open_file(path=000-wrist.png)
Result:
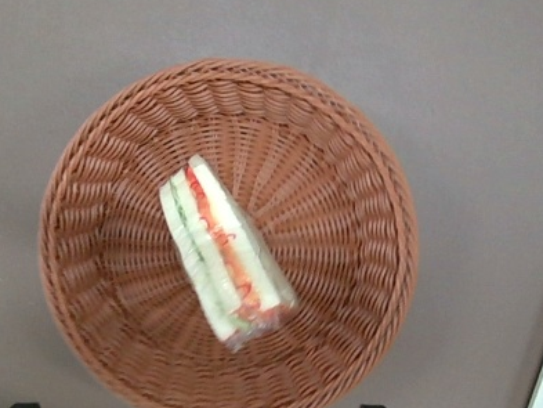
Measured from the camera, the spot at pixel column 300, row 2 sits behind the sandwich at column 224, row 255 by 8.2 centimetres.
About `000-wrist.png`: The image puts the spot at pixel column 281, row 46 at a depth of 44.8 centimetres.
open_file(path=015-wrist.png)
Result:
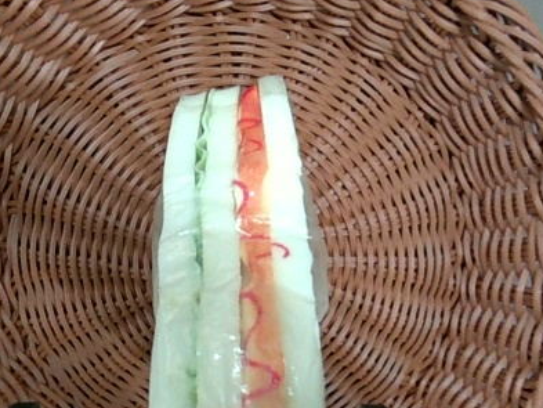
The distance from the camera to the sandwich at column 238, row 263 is 16.5 centimetres.
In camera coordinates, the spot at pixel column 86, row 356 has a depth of 25.0 centimetres.
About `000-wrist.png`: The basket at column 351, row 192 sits 44.6 centimetres from the camera.
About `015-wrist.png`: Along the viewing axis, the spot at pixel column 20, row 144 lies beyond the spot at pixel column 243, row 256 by 7.5 centimetres.
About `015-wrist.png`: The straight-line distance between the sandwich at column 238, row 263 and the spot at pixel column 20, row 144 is 13.8 centimetres.
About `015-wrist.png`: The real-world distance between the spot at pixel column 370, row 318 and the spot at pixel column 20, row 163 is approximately 17.8 centimetres.
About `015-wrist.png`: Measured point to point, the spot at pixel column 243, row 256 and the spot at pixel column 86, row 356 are 12.9 centimetres apart.
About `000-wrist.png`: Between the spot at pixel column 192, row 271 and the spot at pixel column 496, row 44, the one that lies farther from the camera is the spot at pixel column 496, row 44.
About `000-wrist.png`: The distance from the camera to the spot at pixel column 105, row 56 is 44.4 centimetres.
